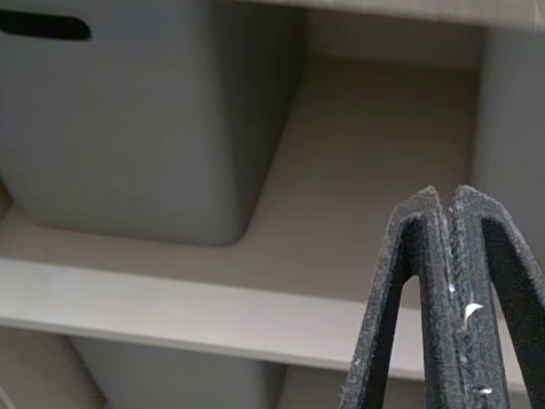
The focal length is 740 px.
Depth reading at pixel <407, 49>?
A. 69 inches
B. 37 inches
B
Pixel <266, 109> to pixel <53, 93>, how far?
A. 17 inches
B. 8 inches
C. 73 inches
D. 36 inches
B
Compute the depth of pixel <332, 331> in camera coordinates.
A. 27 inches
B. 43 inches
A
Report the depth value at pixel <421, 99>.
A. 19 inches
B. 35 inches
B
